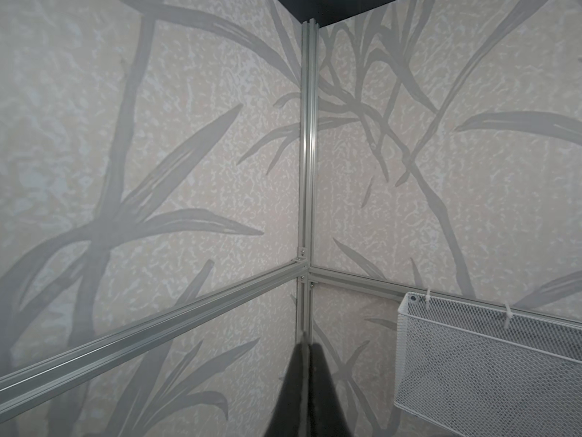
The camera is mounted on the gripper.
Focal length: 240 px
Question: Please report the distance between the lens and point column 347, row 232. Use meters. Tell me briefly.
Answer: About 0.599 meters from the camera.

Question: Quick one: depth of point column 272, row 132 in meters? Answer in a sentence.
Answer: I'd estimate 0.542 meters.

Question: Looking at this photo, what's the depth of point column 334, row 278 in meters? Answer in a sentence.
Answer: It's 0.602 meters away.

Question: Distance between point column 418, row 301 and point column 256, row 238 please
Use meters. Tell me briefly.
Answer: ~0.354 meters

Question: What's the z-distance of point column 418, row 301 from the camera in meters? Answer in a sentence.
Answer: Point column 418, row 301 sits about 0.475 meters away.

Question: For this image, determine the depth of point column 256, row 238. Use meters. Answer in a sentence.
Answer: I'd estimate 0.532 meters.

